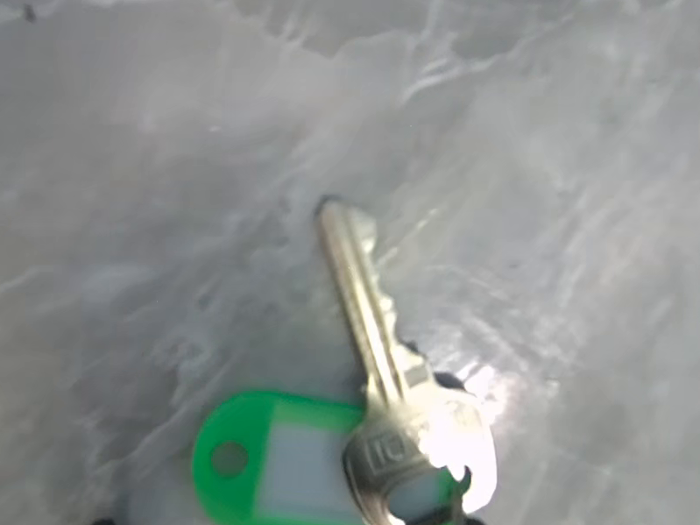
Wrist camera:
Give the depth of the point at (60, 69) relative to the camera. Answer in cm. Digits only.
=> 8.2
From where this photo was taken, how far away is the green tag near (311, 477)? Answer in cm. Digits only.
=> 10.0
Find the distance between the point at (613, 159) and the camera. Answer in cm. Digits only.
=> 10.2
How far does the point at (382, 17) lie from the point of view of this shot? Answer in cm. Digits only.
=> 9.0
